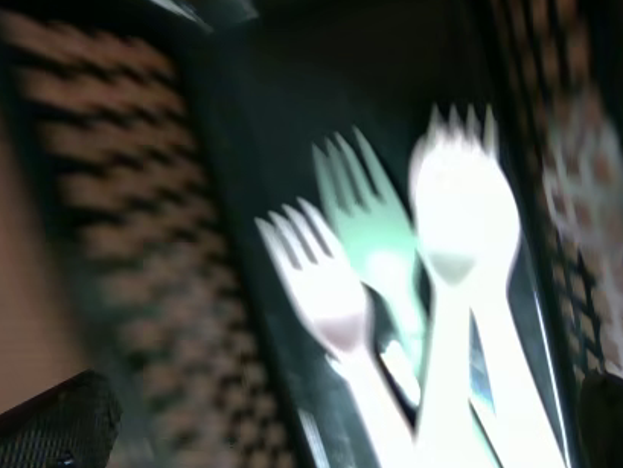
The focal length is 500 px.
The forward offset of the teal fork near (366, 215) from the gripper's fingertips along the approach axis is 4 in.
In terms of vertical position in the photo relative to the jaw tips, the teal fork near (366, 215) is further up.
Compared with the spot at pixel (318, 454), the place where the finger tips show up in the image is higher.
